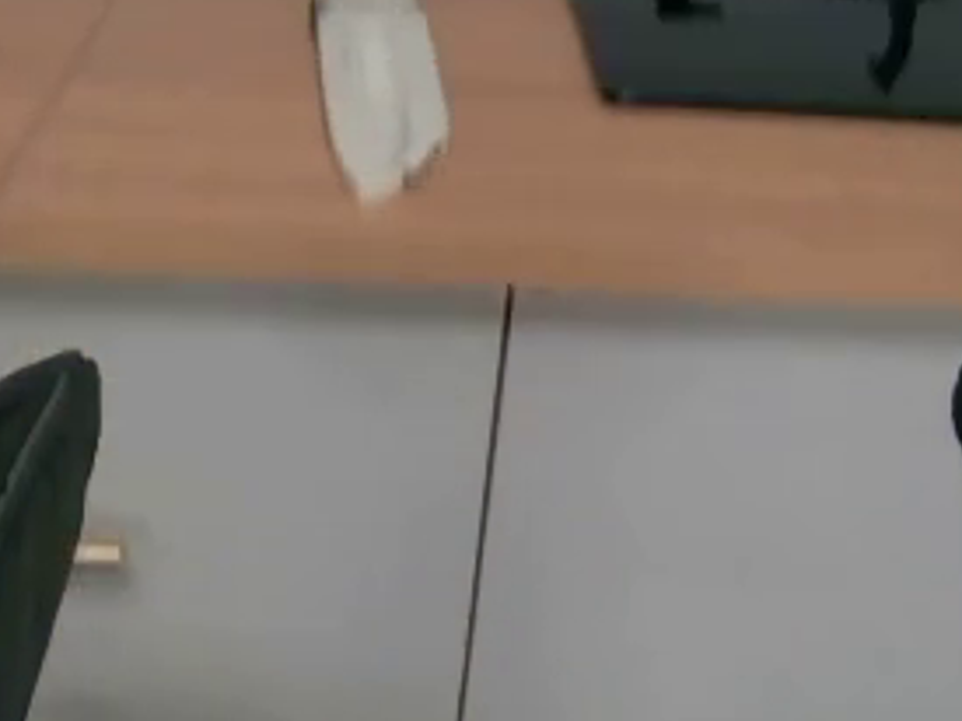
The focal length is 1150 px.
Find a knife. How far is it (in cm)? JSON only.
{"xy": [379, 68], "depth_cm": 38.0}
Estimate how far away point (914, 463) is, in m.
0.399
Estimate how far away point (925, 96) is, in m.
0.419
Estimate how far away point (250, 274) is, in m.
0.324
